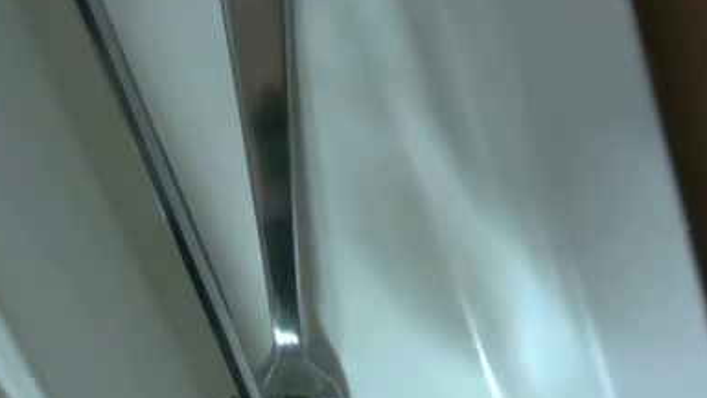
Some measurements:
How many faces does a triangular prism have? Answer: Five faces
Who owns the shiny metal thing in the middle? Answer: The photo can't tell me that.
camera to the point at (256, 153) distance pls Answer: 144 mm
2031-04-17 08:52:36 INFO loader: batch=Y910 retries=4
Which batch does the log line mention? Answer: Y910
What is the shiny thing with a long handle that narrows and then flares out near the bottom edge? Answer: It looks like a metal utensil, such as a fork or spoon, with its end cut off by the frame.
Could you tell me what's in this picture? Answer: It's a close-up of a shiny metal utensil lying on a glossy pale surface, with a dark-edged strip slanting down on its left and a brown area along the right edge.
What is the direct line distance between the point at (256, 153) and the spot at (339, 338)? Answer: 53 mm
